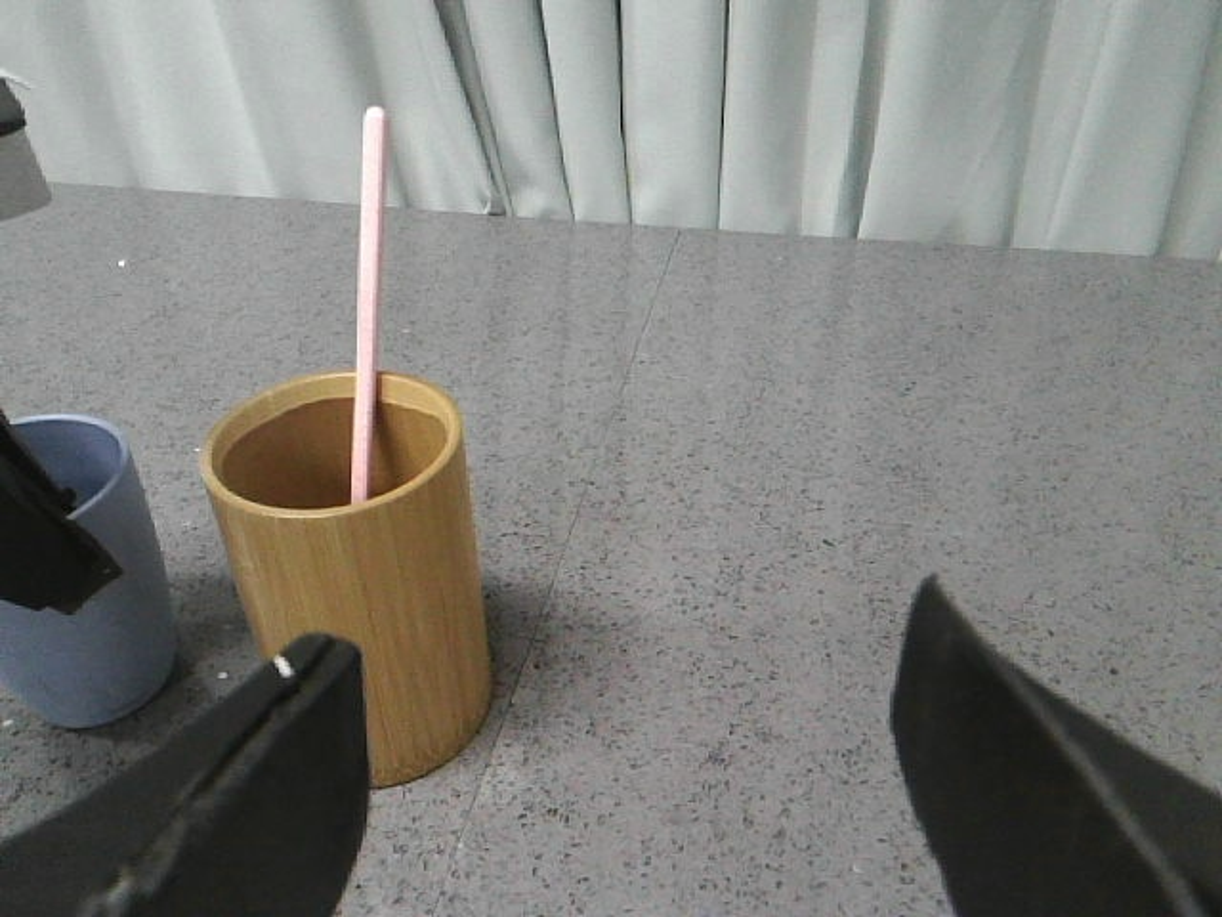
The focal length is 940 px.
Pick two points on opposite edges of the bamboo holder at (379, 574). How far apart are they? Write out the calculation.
Physical span ≈ 14.9 cm
Opposite edges: (310, 376), (431, 769)
Span in the image = √((431 - 310)² + (769 - 376)²) = 411 px
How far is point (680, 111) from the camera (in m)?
0.703
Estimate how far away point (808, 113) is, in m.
0.701
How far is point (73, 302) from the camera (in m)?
0.666
